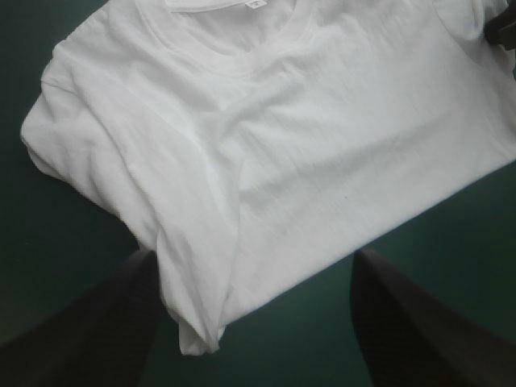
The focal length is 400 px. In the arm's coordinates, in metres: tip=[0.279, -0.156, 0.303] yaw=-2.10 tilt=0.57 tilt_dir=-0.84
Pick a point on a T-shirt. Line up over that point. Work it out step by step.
T-shirt: pixel (259, 136)
Going straight down, the gripper lands at: (209, 257)
Offset right in the picture ~ 0.047 m
Offset up in the picture ~ 0.106 m
Picture right, in the arm's axes = (cos(yaw), sin(yaw)) = (cos(-2.10), sin(-2.10)) = (-0.505, -0.863)
Picture up, in the arm's axes = (-sin(yaw), cos(yaw)) = (0.863, -0.505)
Move = offset right * picture right + offset up * picture up = 0.047 * (-0.505, -0.863) + 0.106 * (0.863, -0.505) = (0.068, -0.094) m
Goal = tip + move = (0.279, -0.156) + (0.068, -0.094) = (0.347, -0.250) m
Distance to move = sqrt(0.068**2 + (-0.094)**2) = 0.116 m
Already lined up (within 0.02 m)? 0.116 >= 0.02, so no
